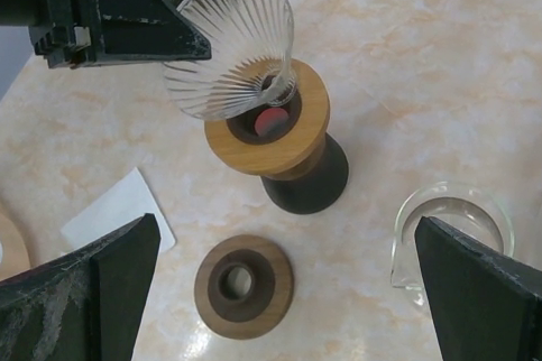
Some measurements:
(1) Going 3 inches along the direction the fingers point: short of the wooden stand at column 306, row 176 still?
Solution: Yes
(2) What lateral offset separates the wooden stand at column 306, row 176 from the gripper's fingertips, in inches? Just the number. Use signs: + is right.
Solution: 0.5
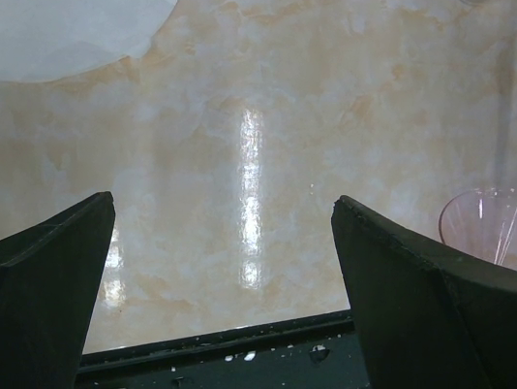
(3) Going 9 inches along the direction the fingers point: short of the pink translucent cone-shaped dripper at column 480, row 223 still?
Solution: No
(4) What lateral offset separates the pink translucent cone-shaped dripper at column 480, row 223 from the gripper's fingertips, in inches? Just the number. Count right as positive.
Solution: 10.2
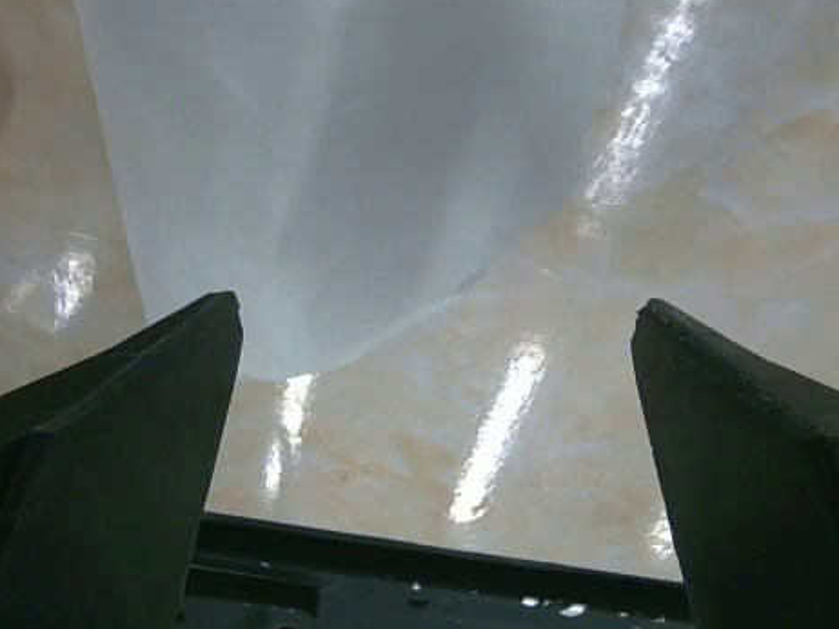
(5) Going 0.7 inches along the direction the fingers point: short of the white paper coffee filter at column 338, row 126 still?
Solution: Yes
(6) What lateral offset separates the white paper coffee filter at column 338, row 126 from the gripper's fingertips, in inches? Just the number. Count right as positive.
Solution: -0.9
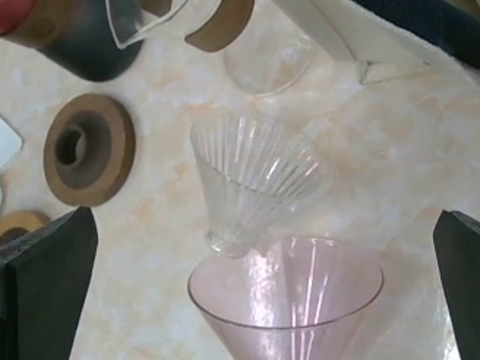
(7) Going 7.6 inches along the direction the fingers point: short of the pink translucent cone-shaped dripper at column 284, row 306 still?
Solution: No
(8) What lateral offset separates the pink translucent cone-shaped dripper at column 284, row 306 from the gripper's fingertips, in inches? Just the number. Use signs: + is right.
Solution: 0.3
